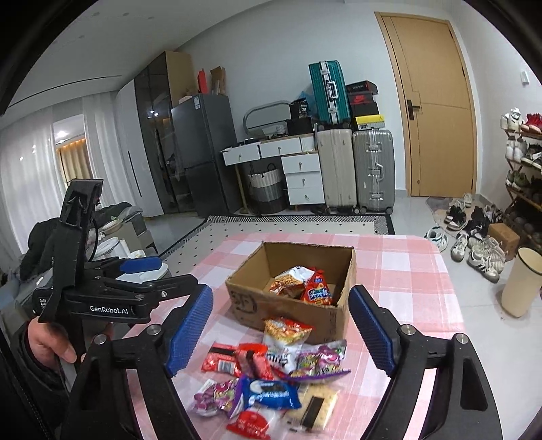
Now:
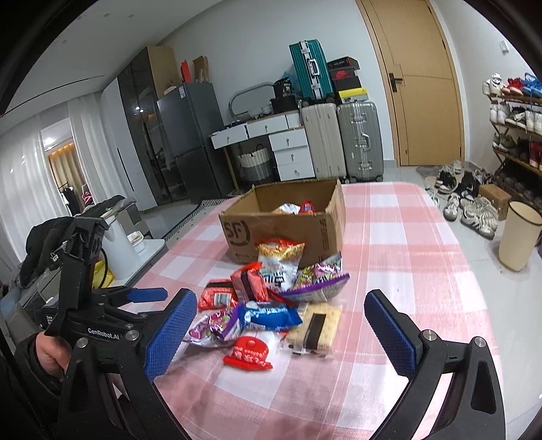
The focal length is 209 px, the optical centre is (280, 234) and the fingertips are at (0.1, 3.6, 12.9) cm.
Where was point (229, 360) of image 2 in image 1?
[232, 428]
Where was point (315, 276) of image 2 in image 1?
[319, 366]
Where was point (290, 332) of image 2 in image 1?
[289, 411]
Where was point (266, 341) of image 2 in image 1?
[267, 417]
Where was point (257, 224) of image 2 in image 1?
[265, 302]
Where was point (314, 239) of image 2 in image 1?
[321, 325]
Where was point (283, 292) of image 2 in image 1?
[286, 374]
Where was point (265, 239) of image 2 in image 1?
[272, 316]
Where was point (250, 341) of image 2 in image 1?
[252, 415]
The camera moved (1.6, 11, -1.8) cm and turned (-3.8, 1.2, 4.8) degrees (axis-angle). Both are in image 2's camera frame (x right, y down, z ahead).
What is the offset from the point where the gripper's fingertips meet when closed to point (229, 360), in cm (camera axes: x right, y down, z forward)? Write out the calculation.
Match in image 1: (232, 428)
Lens distortion: too large to triangulate
Depth ≈ 23.2 cm
Right of the camera ≈ -6.8 cm
Down from the camera ≈ 16.7 cm
From the fingertips = (right, down, depth) − fingertips = (-6.8, 16.7, 23.2) − (0.1, 3.6, 12.9) = (-6.9, 13.1, 10.3) cm
Is that point where the fingertips would close? no
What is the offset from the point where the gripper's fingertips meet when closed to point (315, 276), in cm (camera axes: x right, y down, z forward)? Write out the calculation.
Match in image 1: (319, 366)
Lens distortion: too large to triangulate
Depth ≈ 28.6 cm
Right of the camera ≈ 4.9 cm
Down from the camera ≈ 5.9 cm
From the fingertips = (right, down, depth) − fingertips = (4.9, 5.9, 28.6) − (0.1, 3.6, 12.9) = (4.8, 2.3, 15.7) cm
Is that point where the fingertips would close? no
